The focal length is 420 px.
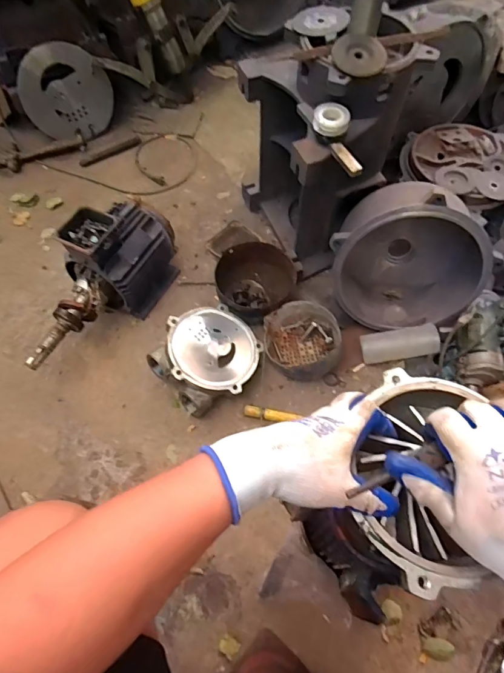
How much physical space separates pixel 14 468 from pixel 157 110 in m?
1.238

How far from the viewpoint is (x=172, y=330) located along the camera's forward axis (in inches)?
35.15

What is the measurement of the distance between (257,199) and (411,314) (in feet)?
1.758

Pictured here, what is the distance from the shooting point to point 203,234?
1163mm

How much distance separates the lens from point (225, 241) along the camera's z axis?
1.160m

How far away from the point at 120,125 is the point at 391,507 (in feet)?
4.779

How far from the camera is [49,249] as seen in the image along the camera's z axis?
3.729 feet

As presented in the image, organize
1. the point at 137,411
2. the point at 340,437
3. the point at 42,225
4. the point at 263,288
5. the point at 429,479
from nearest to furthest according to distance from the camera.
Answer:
the point at 429,479 < the point at 340,437 < the point at 137,411 < the point at 263,288 < the point at 42,225

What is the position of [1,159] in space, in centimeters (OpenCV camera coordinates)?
(-76.7, -54.3, 128.5)

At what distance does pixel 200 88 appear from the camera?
152.9 cm

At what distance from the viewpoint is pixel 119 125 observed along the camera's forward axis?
1.410 metres

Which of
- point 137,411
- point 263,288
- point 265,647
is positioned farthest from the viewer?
point 263,288

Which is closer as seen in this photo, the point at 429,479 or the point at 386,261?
the point at 429,479

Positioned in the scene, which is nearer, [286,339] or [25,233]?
[286,339]

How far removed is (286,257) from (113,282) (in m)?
0.403

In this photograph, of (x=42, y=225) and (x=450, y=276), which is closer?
(x=450, y=276)

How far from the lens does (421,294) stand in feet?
3.347

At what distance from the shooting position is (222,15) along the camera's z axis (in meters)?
1.365

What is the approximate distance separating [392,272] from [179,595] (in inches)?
32.54

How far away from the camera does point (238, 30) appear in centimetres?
158.1

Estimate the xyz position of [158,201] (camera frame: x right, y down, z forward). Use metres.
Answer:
(-0.274, -0.395, 1.229)

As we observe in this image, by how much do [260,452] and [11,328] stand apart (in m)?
0.891

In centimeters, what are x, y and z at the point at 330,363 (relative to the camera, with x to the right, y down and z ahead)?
(16.2, 5.6, 86.5)
